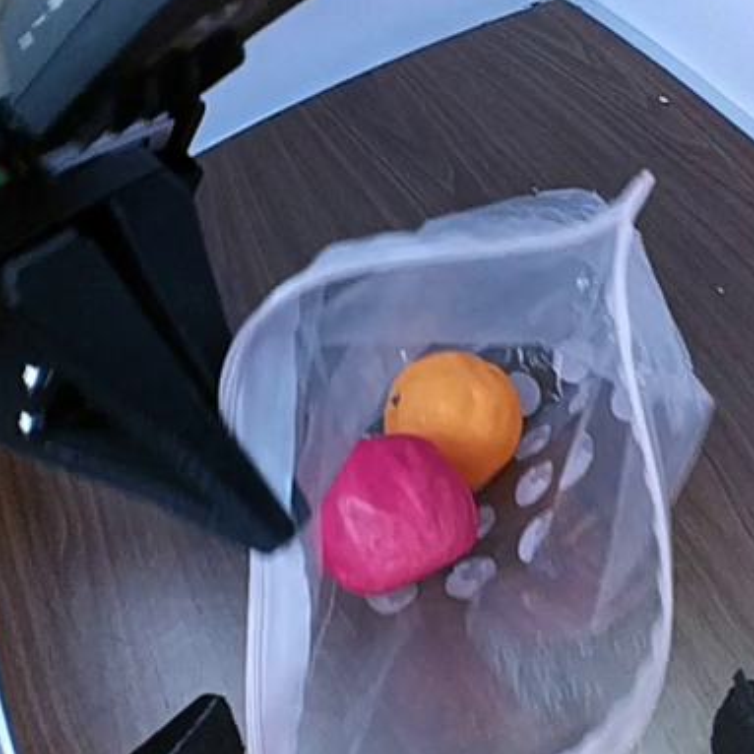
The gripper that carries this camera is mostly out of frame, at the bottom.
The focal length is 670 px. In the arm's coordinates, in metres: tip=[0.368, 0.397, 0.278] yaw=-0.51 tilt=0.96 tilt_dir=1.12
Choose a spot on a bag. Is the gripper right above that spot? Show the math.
Bag: at (449, 711)
Spot straight below the gripper: (521, 737)
Offset right in the image ≈ -0.037 m
Offset up in the image ≈ 0.015 m
Image right, in the arm's axes = (cos(yaw), sin(yaw)) = (cos(-0.51), sin(-0.51)) = (0.873, -0.488)
Image up, in the arm's axes = (-sin(yaw), cos(yaw)) = (0.488, 0.873)
Move = offset right × image right + offset up × image up = -0.037 × (0.873, -0.488) + 0.015 × (0.488, 0.873) = (-0.025, 0.031) m
Goal = tip + move = (0.368, 0.397) + (-0.025, 0.031) = (0.343, 0.428) m
Length of the move = √((-0.025)² + 0.031²) = 0.040 m
Lined up (within 0.02 m)? 0.040 ≥ 0.02, so no
